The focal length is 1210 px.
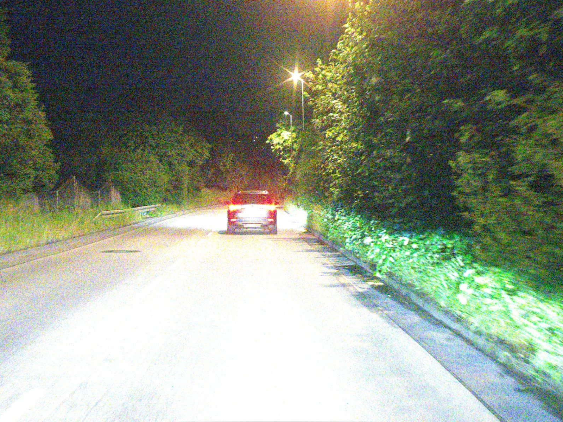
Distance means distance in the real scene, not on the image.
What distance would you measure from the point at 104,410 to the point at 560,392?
3281mm

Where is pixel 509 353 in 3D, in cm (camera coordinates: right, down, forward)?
(203, 126, 1077)

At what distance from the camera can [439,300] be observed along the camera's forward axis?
51.5 feet

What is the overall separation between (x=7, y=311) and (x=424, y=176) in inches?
223

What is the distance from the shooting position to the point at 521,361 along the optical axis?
10.3 metres

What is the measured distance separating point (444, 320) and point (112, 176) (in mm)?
54039

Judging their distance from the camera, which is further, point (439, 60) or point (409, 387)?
point (439, 60)

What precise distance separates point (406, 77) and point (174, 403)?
8.47m

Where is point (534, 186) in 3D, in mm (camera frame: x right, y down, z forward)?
(2171, -208, 10366)

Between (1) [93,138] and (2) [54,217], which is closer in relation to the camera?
(2) [54,217]

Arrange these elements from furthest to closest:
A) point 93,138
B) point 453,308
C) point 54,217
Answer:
point 93,138
point 54,217
point 453,308

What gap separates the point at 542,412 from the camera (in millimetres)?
8522

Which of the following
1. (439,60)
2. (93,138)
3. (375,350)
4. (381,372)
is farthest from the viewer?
(93,138)

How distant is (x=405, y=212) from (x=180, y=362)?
5.68 metres

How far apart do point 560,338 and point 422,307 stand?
751cm

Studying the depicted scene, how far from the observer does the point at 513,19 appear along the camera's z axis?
11.2 metres

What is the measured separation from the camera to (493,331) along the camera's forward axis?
478 inches

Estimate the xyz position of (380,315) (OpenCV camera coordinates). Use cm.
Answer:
(125, 131, 1524)

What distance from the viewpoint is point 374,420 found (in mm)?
8239

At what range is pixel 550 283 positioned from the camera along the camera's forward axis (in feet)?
27.1

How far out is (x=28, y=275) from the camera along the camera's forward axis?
22.0 metres

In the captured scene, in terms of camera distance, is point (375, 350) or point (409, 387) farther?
point (375, 350)

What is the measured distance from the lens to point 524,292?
9.99 metres
